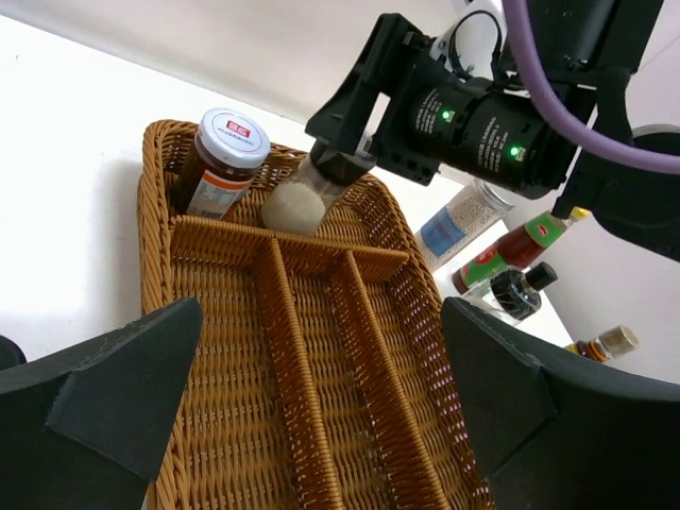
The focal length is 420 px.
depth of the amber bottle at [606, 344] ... 44.2 cm
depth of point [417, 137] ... 30.0 cm
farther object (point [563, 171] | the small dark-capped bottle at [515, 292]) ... the small dark-capped bottle at [515, 292]
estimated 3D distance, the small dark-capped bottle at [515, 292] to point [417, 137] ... 23.7 cm
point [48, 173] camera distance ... 35.2 cm
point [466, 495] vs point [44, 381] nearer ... point [44, 381]
